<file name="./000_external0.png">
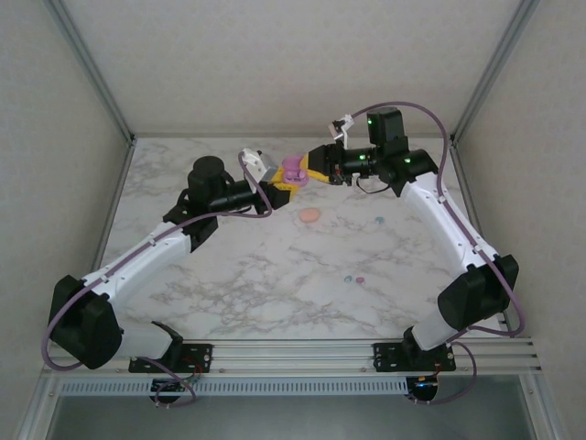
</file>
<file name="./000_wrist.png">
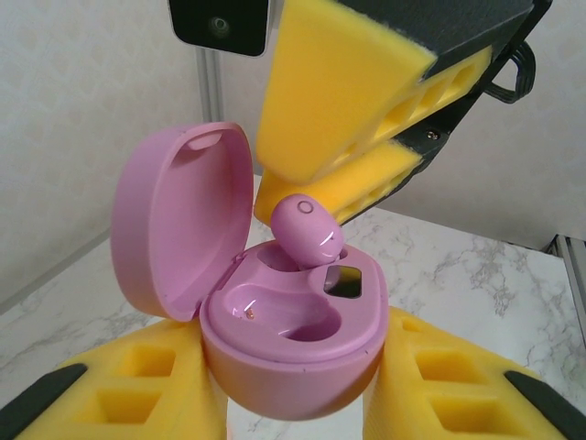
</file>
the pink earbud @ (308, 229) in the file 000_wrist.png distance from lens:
8.6 cm
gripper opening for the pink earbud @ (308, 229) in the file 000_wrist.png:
2.0 cm
